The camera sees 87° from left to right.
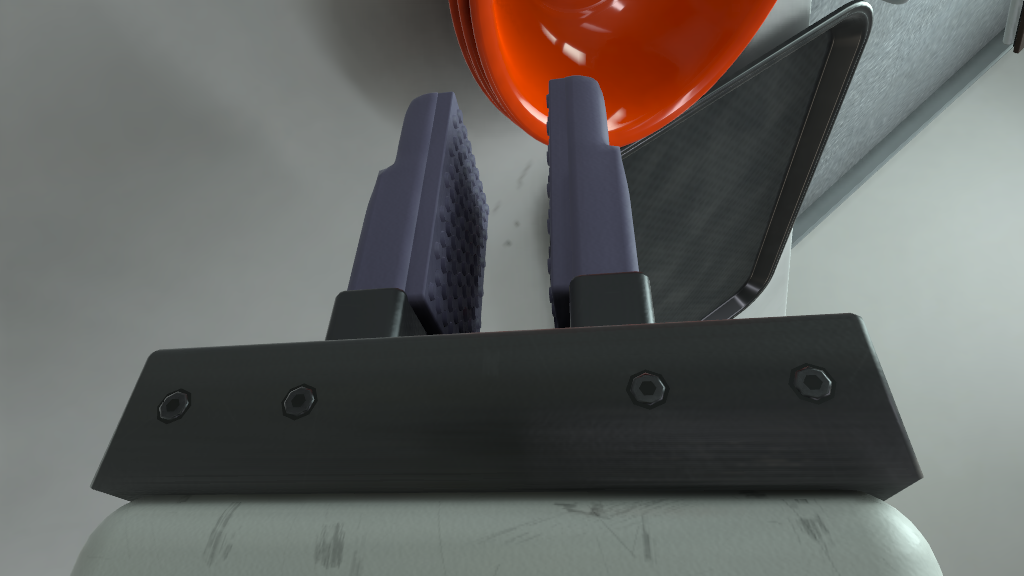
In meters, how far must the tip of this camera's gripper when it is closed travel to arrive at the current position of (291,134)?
0.118

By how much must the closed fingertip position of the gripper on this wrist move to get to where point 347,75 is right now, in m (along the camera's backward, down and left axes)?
(-0.076, -0.048, 0.062)

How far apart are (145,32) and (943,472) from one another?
9.563 feet

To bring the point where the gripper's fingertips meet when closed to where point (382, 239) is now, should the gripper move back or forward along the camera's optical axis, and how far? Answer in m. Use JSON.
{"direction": "back", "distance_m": 0.036}

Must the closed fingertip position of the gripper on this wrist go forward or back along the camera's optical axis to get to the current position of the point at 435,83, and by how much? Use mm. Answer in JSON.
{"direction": "forward", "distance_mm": 99}

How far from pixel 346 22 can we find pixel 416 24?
2.7 centimetres

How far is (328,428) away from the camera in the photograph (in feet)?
0.218

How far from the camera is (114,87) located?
0.165 metres

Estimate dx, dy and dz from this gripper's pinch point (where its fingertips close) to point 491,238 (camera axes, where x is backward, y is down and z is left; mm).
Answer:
(-186, 3, 12)

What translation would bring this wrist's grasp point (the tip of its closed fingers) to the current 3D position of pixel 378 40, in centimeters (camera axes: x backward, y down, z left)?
(-7.4, -6.0, 5.0)

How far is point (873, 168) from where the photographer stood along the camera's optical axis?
2.787 metres

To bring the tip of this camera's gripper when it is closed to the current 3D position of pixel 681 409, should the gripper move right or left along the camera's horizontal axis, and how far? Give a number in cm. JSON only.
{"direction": "right", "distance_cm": 1.8}

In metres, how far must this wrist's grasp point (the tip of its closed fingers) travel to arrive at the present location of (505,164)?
0.157

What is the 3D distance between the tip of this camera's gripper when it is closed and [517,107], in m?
0.063

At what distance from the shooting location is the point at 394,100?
0.221 metres

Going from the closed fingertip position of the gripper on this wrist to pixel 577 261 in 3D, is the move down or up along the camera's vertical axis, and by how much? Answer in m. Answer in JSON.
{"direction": "down", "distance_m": 0.027}

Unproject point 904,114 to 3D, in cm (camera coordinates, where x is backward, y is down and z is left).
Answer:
(-277.4, -88.2, -199.6)

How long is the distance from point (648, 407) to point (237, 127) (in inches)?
7.34

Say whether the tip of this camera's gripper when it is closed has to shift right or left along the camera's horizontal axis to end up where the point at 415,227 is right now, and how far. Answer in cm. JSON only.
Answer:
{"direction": "left", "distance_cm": 1.7}

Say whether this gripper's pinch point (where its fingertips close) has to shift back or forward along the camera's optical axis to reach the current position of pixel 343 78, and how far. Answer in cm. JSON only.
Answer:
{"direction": "forward", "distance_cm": 7.6}
